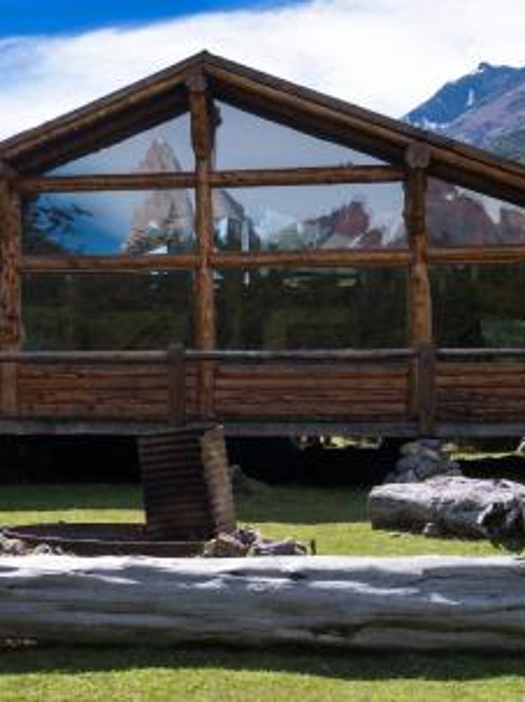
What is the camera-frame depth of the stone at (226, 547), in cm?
918.0
